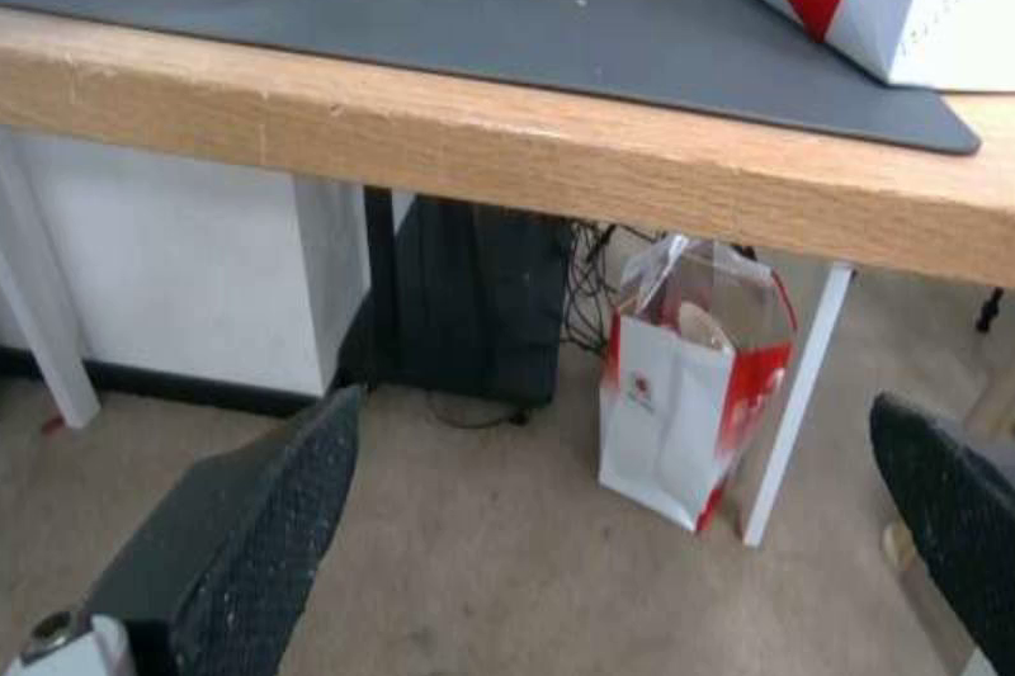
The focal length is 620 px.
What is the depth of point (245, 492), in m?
0.090
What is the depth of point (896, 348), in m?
1.612
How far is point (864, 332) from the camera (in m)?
1.647
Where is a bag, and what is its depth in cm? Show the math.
Location: (706, 322)
Edge pixels: (610, 337), (760, 415)
Size in pixels = sqrt((760 - 610)^2 + (415 - 337)^2) = 169 px
True size ≈ 28.0 cm
Depth = focal length * true size / size in pixels = 620 * 28.0 / 169 = 102.7 cm
